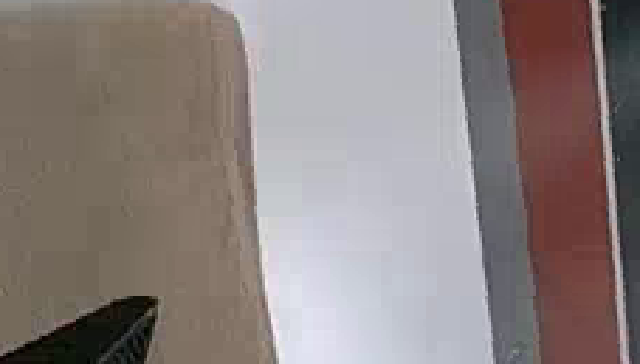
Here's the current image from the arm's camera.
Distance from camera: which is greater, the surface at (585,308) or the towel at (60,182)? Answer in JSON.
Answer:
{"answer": "surface at (585,308)"}
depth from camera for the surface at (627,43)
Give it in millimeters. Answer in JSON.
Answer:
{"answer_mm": 3039}
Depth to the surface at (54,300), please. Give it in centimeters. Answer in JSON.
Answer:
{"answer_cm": 30.2}
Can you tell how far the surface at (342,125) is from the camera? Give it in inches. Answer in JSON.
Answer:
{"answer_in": 16.5}
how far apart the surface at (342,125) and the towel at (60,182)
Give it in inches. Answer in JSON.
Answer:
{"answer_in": 7.3}
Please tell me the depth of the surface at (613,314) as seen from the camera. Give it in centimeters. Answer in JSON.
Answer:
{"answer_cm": 293.7}
